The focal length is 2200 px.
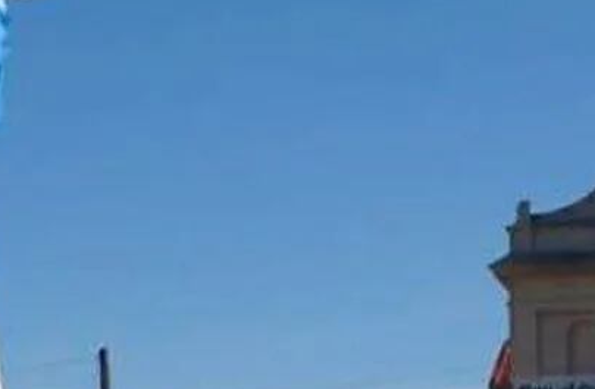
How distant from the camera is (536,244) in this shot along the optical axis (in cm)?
4443

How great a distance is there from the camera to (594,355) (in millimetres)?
43508

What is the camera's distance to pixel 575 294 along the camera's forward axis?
143ft

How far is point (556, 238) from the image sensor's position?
146 feet
